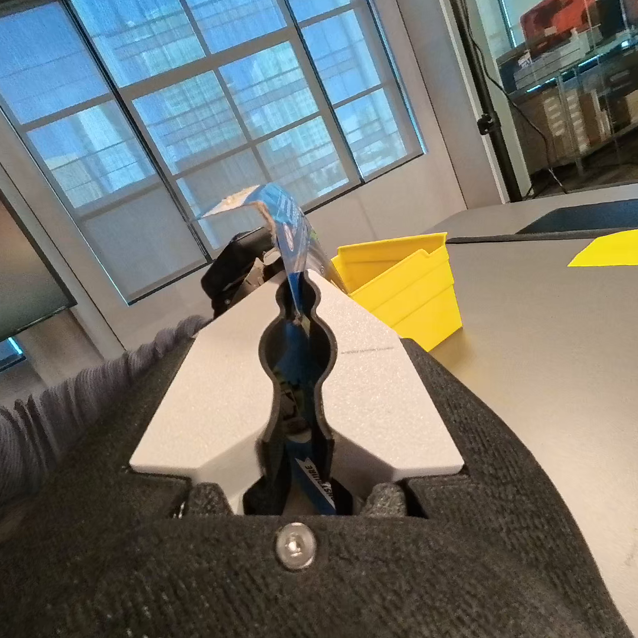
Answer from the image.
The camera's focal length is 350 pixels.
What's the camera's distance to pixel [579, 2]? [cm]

approximately 287 centimetres

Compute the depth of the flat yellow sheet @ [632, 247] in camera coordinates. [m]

approximately 0.37 metres

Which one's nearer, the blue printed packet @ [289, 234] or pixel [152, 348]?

the blue printed packet @ [289, 234]

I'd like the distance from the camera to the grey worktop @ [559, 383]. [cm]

approximately 26 centimetres

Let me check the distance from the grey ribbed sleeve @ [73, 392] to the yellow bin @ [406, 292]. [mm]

approximately 350 millimetres

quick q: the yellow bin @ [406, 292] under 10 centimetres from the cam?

no

